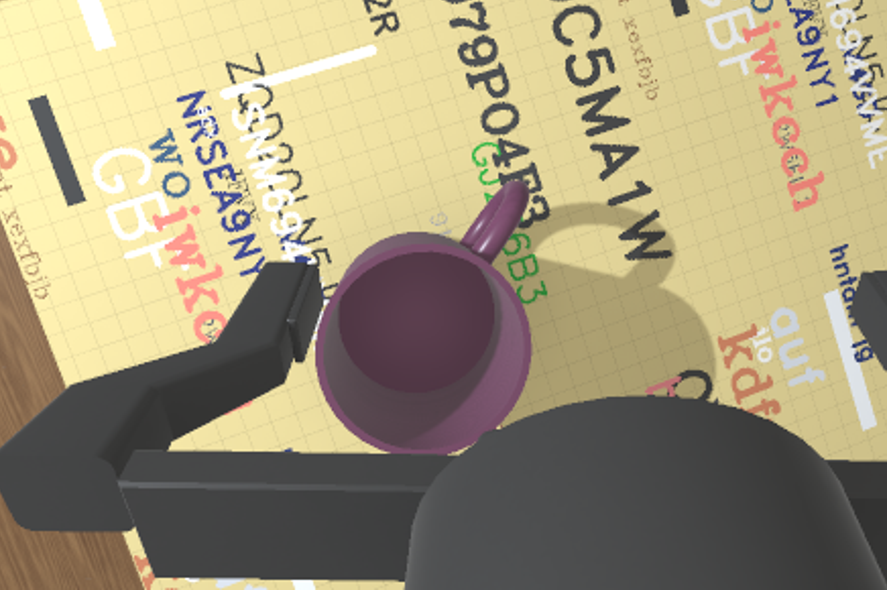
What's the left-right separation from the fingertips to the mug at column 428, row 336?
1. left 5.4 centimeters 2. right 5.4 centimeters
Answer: 1
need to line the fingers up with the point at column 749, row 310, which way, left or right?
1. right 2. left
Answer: 1
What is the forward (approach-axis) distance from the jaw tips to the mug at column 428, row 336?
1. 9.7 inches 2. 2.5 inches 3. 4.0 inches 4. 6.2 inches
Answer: 4
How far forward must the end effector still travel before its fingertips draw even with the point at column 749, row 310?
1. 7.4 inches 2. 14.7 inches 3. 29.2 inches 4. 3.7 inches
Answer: 1
